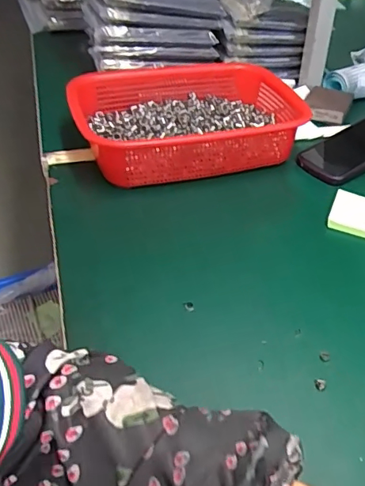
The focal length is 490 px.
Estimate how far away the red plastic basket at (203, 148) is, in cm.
64.8
